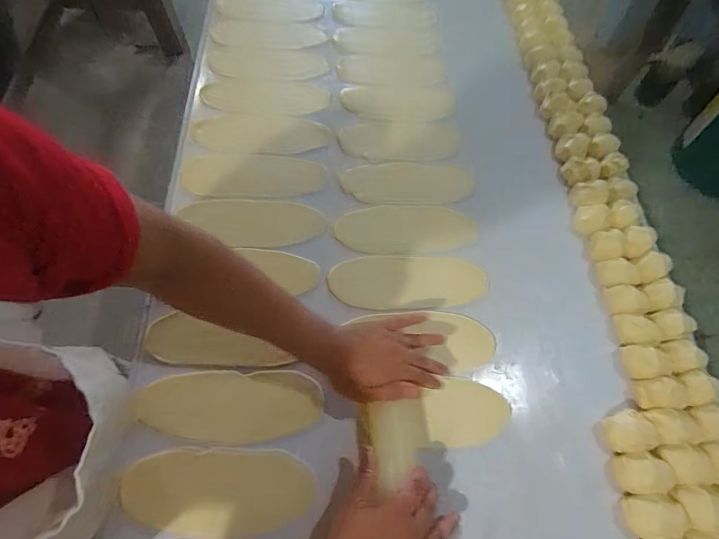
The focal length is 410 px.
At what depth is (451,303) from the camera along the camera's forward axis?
62.0 centimetres

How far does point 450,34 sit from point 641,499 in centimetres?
91.6

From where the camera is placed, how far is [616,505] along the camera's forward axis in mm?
508

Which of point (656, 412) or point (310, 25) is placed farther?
point (310, 25)

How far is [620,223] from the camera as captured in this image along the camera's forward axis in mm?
670

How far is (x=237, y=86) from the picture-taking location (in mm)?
803

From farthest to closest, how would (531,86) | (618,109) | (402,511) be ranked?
(618,109) > (531,86) > (402,511)

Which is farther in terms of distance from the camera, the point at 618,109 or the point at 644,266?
the point at 618,109

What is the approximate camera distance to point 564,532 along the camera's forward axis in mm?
504

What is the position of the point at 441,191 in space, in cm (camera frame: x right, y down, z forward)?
(14.2, -13.5, 71.7)

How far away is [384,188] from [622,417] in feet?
1.567

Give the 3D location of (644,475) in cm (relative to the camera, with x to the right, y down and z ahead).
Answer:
(35.0, 25.2, 50.8)

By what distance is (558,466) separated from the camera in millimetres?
537

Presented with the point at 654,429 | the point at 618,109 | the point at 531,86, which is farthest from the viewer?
the point at 618,109

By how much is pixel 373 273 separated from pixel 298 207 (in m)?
0.169

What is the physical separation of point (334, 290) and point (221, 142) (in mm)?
355

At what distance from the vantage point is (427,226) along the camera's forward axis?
2.247 feet

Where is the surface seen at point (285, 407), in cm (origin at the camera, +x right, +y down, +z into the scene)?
(-9.4, 17.3, 52.2)

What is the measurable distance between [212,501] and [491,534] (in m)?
0.339

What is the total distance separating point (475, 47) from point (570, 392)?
725 millimetres

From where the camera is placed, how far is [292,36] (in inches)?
34.92

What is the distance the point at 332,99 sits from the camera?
791 millimetres
